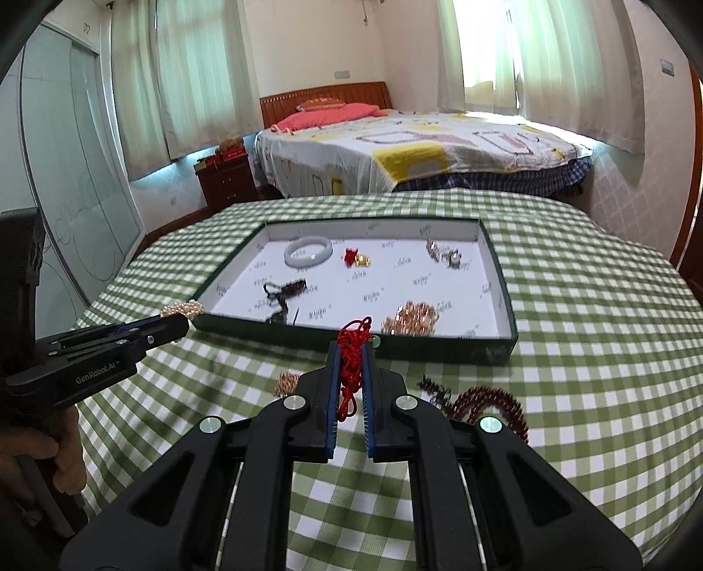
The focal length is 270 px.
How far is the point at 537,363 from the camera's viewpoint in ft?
0.622

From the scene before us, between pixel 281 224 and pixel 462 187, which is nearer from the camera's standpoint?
pixel 281 224

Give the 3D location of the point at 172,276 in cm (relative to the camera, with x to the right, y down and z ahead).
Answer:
(-32.0, -1.2, 40.7)

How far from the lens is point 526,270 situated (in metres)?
0.290

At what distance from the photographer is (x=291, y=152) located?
1198mm

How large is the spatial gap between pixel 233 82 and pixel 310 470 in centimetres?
272.3

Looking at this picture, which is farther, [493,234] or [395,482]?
[493,234]

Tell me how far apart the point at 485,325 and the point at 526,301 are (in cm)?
6.8

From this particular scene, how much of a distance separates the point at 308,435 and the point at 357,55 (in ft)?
10.607

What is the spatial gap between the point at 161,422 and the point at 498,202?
0.648 metres

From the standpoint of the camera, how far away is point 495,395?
170 mm

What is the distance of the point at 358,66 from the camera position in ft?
7.265

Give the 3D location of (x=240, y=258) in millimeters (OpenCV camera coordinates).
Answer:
(-159, -37, 366)

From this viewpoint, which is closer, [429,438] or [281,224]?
[429,438]

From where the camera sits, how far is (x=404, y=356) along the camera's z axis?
0.217 meters

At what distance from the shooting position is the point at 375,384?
0.090 meters

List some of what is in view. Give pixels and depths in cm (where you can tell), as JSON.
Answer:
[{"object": "bed", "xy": [418, 149], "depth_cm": 63.1}, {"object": "dark red bead bracelet", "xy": [497, 402]}, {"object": "red knotted cord charm", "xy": [352, 365]}, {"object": "nightstand", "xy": [226, 175], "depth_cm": 194.2}]

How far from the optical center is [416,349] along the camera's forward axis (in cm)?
20.7
